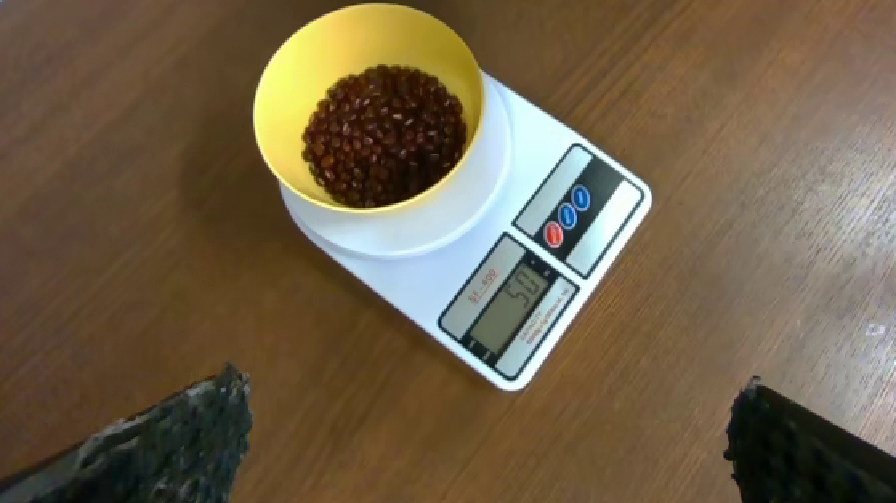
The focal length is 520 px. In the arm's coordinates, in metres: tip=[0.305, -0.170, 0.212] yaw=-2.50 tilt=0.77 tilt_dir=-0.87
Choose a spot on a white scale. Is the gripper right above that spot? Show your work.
White scale: at (488, 261)
Going straight down, the gripper lands at: (513, 396)
Error right in the image ≈ -0.015 m
Error up in the image ≈ 0.076 m
Image right, in the arm's axes = (cos(yaw), sin(yaw)) = (cos(-2.50), sin(-2.50)) = (-0.801, -0.598)
Image up, in the arm's axes = (-sin(yaw), cos(yaw)) = (0.598, -0.801)
Move = error right × image right + error up × image up = -0.015 × (-0.801, -0.598) + 0.076 × (0.598, -0.801) = (0.057, -0.052) m
New position = tip + move = (0.305, -0.170) + (0.057, -0.052) = (0.362, -0.222) m
Length of the move = √(0.057² + (-0.052)²) = 0.077 m
Lined up (within 0.02 m)? 0.077 ≥ 0.02, so no
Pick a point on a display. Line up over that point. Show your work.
Display: at (523, 289)
Going straight down, the gripper lands at: (513, 396)
Error right in the image ≈ 0.005 m
Error up in the image ≈ 0.061 m
Image right, in the arm's axes = (cos(yaw), sin(yaw)) = (cos(-2.50), sin(-2.50)) = (-0.801, -0.598)
Image up, in the arm's axes = (-sin(yaw), cos(yaw)) = (0.598, -0.801)
Move = error right × image right + error up × image up = 0.005 × (-0.801, -0.598) + 0.061 × (0.598, -0.801) = (0.032, -0.052) m
New position = tip + move = (0.305, -0.170) + (0.032, -0.052) = (0.337, -0.222) m
Length of the move = √(0.032² + (-0.052)²) = 0.061 m
Lined up already (within 0.02 m)? 0.061 ≥ 0.02, so no
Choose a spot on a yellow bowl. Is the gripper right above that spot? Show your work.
Yellow bowl: at (371, 34)
Going straight down, the gripper lands at: (513, 396)
Error right in the image ≈ -0.081 m
Error up in the image ≈ 0.198 m
Image right, in the arm's axes = (cos(yaw), sin(yaw)) = (cos(-2.50), sin(-2.50)) = (-0.801, -0.598)
Image up, in the arm's axes = (-sin(yaw), cos(yaw)) = (0.598, -0.801)
Move = error right × image right + error up × image up = -0.081 × (-0.801, -0.598) + 0.198 × (0.598, -0.801) = (0.183, -0.110) m
New position = tip + move = (0.305, -0.170) + (0.183, -0.110) = (0.488, -0.280) m
Length of the move = √(0.183² + (-0.110)²) = 0.214 m
Lined up (within 0.02 m)? 0.214 ≥ 0.02, so no
